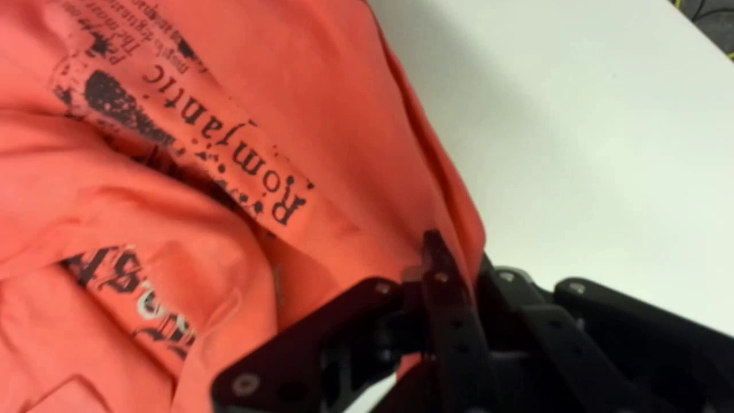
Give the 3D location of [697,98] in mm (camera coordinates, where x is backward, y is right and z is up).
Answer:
(-230, 180, 60)

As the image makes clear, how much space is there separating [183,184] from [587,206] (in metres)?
0.234

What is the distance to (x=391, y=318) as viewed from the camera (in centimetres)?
11.8

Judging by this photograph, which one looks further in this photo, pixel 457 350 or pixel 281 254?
pixel 281 254

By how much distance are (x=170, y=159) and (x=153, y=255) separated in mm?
55

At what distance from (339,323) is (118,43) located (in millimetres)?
195

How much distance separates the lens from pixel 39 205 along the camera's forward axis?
239 millimetres

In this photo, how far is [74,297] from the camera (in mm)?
261

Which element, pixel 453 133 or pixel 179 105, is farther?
pixel 453 133

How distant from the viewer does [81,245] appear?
0.252 m

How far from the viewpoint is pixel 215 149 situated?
219mm

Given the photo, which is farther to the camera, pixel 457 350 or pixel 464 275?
pixel 464 275

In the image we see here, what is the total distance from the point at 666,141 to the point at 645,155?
0.013 meters

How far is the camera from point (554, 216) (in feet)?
0.824

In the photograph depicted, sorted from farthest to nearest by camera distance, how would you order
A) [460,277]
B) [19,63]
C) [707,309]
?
[707,309] > [19,63] > [460,277]

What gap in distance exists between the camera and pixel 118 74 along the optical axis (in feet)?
0.698

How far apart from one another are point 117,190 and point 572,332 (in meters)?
0.234

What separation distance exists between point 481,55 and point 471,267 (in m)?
0.136

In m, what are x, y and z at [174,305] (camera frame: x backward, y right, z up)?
(-0.241, -0.111, -0.056)

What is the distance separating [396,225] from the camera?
166mm

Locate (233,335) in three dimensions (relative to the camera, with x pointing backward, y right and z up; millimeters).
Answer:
(-230, -74, -70)

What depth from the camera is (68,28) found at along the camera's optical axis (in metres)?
0.208

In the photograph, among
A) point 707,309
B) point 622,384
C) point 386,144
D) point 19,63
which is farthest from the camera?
point 707,309
